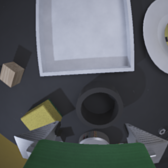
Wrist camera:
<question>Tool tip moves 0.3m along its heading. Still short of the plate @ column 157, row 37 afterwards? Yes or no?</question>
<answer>no</answer>
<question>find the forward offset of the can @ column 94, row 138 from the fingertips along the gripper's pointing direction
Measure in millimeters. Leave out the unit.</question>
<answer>129</answer>
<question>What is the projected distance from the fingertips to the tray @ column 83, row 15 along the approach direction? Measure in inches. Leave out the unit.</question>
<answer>5.9</answer>
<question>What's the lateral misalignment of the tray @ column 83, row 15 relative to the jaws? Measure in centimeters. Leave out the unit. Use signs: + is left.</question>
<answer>+2.0</answer>
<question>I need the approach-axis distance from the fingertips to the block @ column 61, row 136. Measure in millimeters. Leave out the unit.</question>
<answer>136</answer>
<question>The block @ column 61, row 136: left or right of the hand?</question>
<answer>left</answer>
